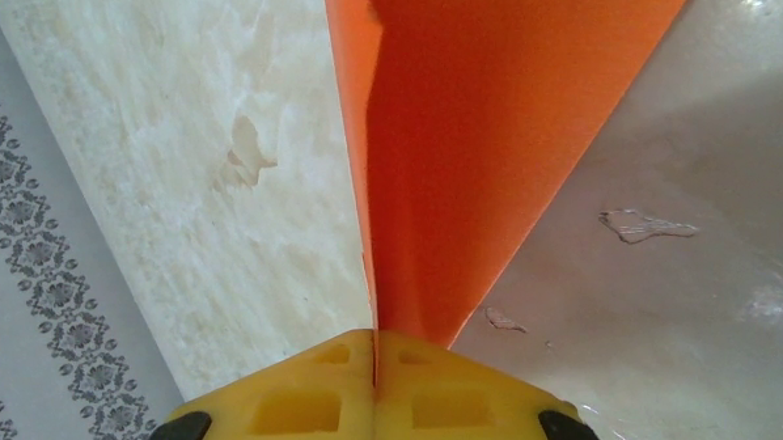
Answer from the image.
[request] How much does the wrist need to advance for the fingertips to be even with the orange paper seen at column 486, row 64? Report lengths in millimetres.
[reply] 28 millimetres
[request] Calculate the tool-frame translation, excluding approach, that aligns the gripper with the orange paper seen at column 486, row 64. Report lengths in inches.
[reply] 0.9 inches to the right, then 1.8 inches up
